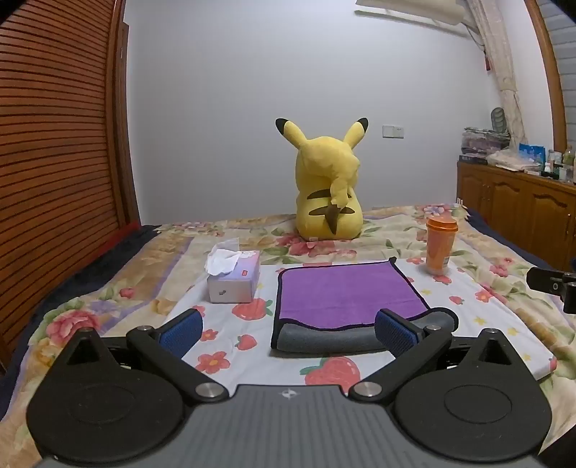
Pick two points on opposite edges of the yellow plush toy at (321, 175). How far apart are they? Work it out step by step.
Actual size ≈ 35.4 cm
Endpoints: (321, 136), (322, 240)
Size in the image = sqrt((322 - 321)^2 + (240 - 136)^2) = 104 px
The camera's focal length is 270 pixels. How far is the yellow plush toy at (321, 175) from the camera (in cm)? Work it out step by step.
Distance from the camera = focal length * actual size / size in the image = 270 * 35.4 / 104 = 91.9 cm
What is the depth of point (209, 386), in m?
0.061
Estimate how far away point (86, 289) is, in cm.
51.6
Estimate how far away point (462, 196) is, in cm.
180.0
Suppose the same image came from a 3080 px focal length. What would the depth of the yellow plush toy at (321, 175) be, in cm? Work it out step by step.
Distance from the camera = focal length * actual size / size in the image = 3080 * 35.4 / 104 = 1048.4 cm
